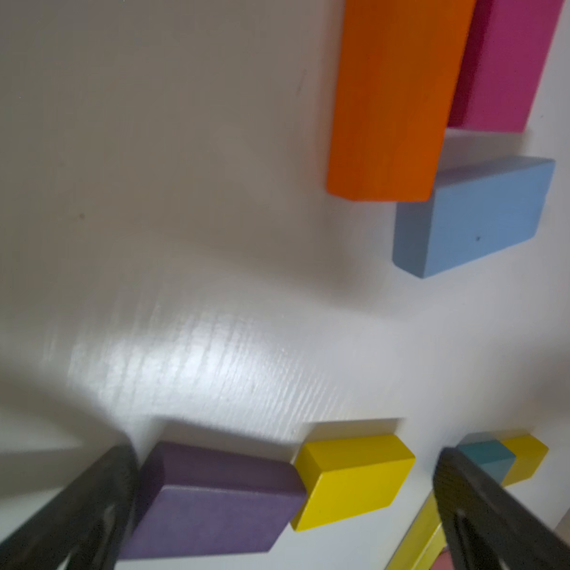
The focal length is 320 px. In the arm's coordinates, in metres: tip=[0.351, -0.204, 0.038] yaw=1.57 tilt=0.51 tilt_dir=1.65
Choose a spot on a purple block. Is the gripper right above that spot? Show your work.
Purple block: pixel (217, 501)
Where the gripper would land: (256, 414)
Offset right in the image ≈ -0.019 m
Offset up in the image ≈ -0.014 m
Image right, in the arm's axes = (cos(yaw), sin(yaw)) = (cos(1.57), sin(1.57)) = (0.001, 1.000)
Image up, in the arm's axes = (-sin(yaw), cos(yaw)) = (-1.000, 0.001)
Move = offset right × image right + offset up × image up = -0.019 × (0.001, 1.000) + (-0.014) × (-1.000, 0.001) = (0.014, -0.019) m
New position = tip + move = (0.351, -0.204) + (0.014, -0.019) = (0.365, -0.223) m
Distance to move = √(0.014² + (-0.019)²) = 0.024 m
Lined up (within 0.02 m)? 0.024 ≥ 0.02, so no
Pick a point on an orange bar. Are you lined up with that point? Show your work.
Orange bar: pixel (404, 38)
Where the gripper would land: (256, 414)
Offset right in the image ≈ 0.034 m
Offset up in the image ≈ 0.103 m
Image right, in the arm's axes = (cos(yaw), sin(yaw)) = (cos(1.57), sin(1.57)) = (0.001, 1.000)
Image up, in the arm's axes = (-sin(yaw), cos(yaw)) = (-1.000, 0.001)
Move = offset right × image right + offset up × image up = 0.034 × (0.001, 1.000) + 0.103 × (-1.000, 0.001) = (-0.103, 0.034) m
New position = tip + move = (0.351, -0.204) + (-0.103, 0.034) = (0.248, -0.170) m
Distance to move = √((-0.103)² + 0.034²) = 0.108 m
Lined up (within 0.02 m)? 0.108 ≥ 0.02, so no
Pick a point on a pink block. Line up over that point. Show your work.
Pink block: pixel (512, 30)
Where the gripper would land: (256, 414)
Offset right in the image ≈ 0.071 m
Offset up in the image ≈ 0.108 m
Image right, in the arm's axes = (cos(yaw), sin(yaw)) = (cos(1.57), sin(1.57)) = (0.001, 1.000)
Image up, in the arm's axes = (-sin(yaw), cos(yaw)) = (-1.000, 0.001)
Move = offset right × image right + offset up × image up = 0.071 × (0.001, 1.000) + 0.108 × (-1.000, 0.001) = (-0.108, 0.071) m
New position = tip + move = (0.351, -0.204) + (-0.108, 0.071) = (0.243, -0.133) m
Distance to move = √((-0.108)² + 0.071²) = 0.129 m
Lined up already (within 0.02 m)? 0.129 ≥ 0.02, so no
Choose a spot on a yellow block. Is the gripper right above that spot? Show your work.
Yellow block: pixel (354, 471)
Where the gripper would land: (256, 414)
Offset right in the image ≈ 0.034 m
Offset up in the image ≈ -0.032 m
Image right, in the arm's axes = (cos(yaw), sin(yaw)) = (cos(1.57), sin(1.57)) = (0.001, 1.000)
Image up, in the arm's axes = (-sin(yaw), cos(yaw)) = (-1.000, 0.001)
Move = offset right × image right + offset up × image up = 0.034 × (0.001, 1.000) + (-0.032) × (-1.000, 0.001) = (0.032, 0.034) m
New position = tip + move = (0.351, -0.204) + (0.032, 0.034) = (0.383, -0.170) m
Distance to move = √(0.032² + 0.034²) = 0.047 m
Lined up (within 0.02 m)? 0.047 ≥ 0.02, so no
